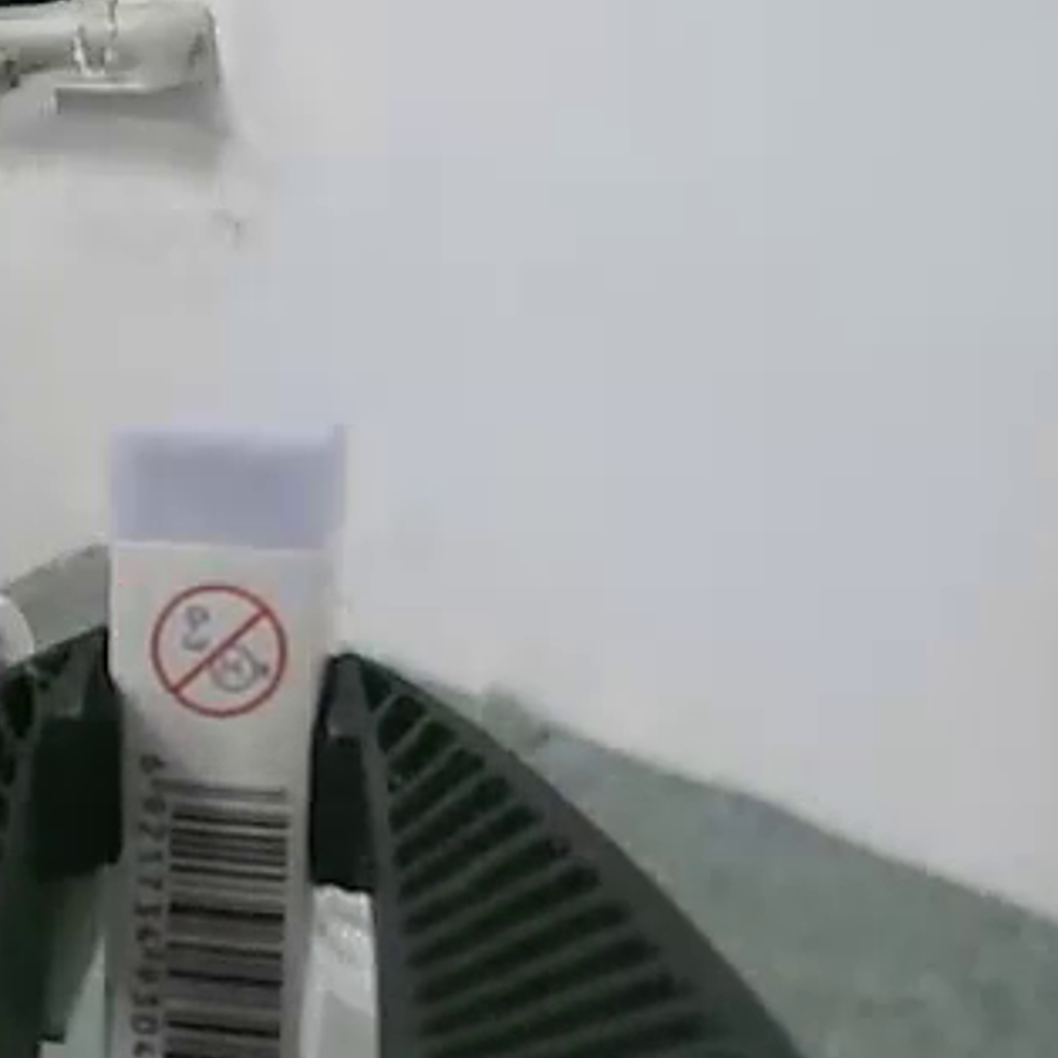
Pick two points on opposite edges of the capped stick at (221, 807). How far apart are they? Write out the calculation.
Physical size ≈ 1.5 cm
Edge pixels: (123, 801), (308, 814)
Size in pixels = sqrt((308 - 123)^2 + (814 - 801)^2) = 185 px
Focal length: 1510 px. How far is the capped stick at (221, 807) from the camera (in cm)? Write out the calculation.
Distance from the camera = focal length * physical size / size in pixels = 1510 * 1.5 / 185 = 12.2 cm
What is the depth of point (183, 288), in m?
0.650
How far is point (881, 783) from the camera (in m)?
0.487
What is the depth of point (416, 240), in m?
0.555
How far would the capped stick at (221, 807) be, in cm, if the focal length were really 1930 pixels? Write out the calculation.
Distance from the camera = focal length * physical size / size in pixels = 1930 * 1.5 / 185 = 15.6 cm
